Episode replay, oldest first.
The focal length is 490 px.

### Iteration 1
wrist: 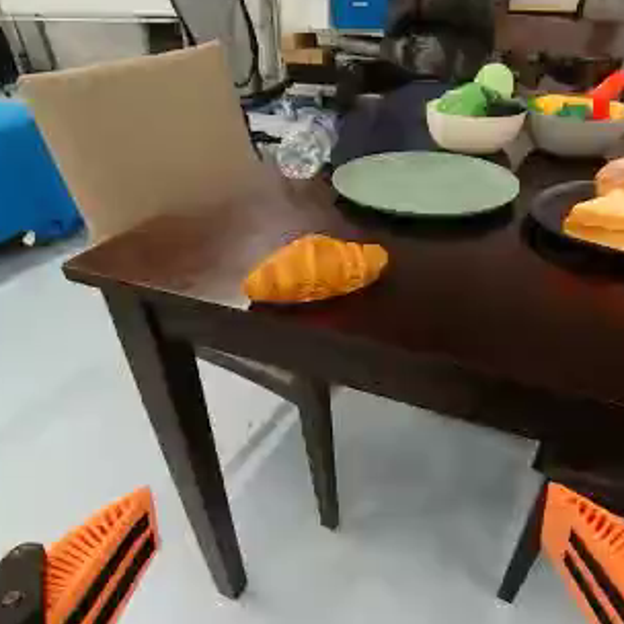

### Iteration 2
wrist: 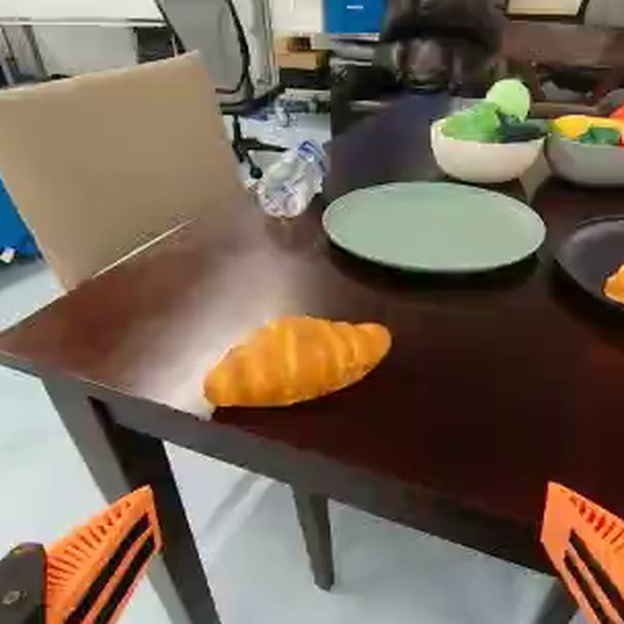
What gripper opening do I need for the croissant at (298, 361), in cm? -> about 6.2 centimeters
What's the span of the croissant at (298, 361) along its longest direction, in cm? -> about 11.9 centimeters
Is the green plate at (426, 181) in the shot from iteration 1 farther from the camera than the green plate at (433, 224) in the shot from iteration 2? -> yes
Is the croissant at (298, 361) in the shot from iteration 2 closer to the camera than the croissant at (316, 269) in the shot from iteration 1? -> yes
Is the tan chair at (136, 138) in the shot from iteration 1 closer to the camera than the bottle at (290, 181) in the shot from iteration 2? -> no
